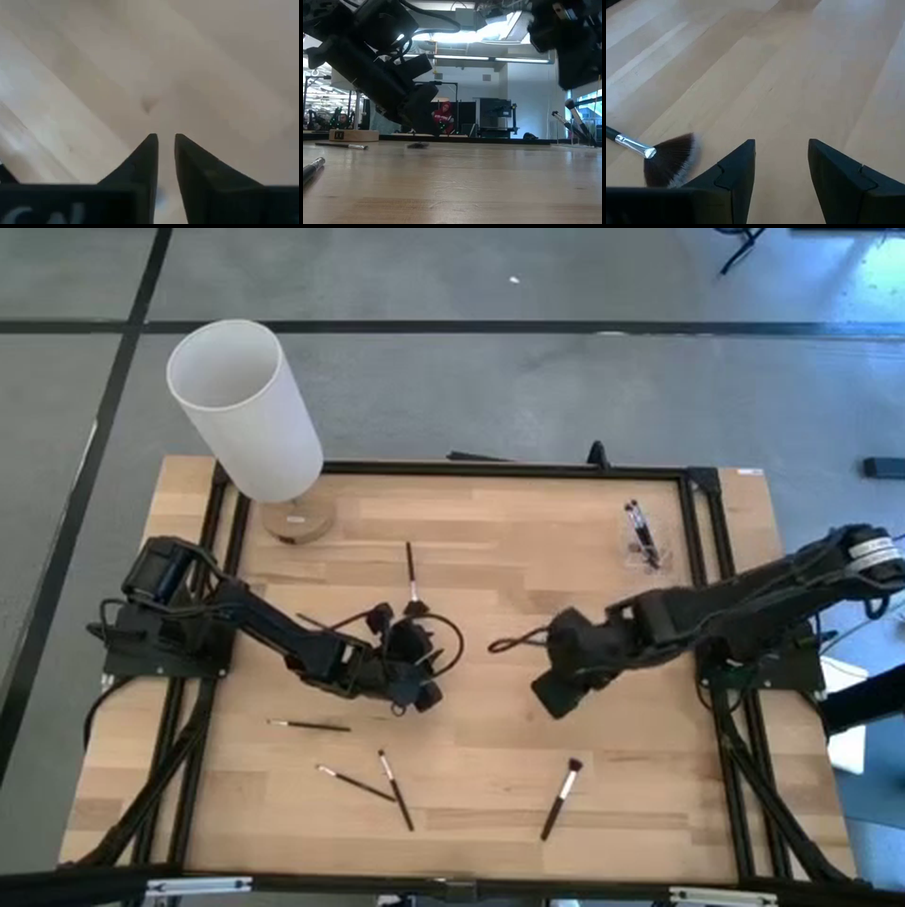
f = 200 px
**Question:** How far should the end effector advance along its axis to be level with the fan brush at 638,149 in inches?
**Answer:** 1.5 inches

**Question:** Relative to the gripper's current aim, how far over and up or down is the fan brush at 638,149 in inches?
**Answer:** 4.0 inches to the left, 0.9 inches down

